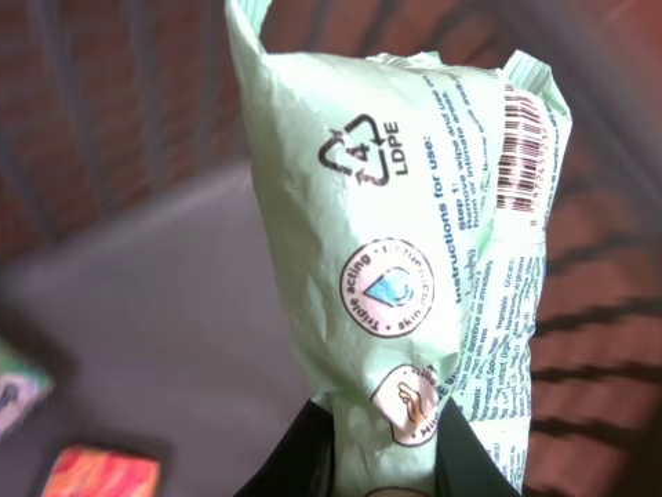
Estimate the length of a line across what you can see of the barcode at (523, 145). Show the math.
Physical span ≈ 2.6 cm
Edges: (523, 93), (523, 210)
Apparent span = 210 - 93 = 117 px
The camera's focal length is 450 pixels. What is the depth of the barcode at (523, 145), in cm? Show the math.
Distance from the camera = focal length · physical span / apparent span = 450 · 2.6 / 117 = 10.0 cm
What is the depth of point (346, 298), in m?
0.068
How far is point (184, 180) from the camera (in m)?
0.332
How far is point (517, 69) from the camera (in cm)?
10.1
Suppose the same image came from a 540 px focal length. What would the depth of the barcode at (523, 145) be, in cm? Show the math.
Distance from the camera = focal length · physical span / apparent span = 540 · 2.6 / 117 = 12.0 cm
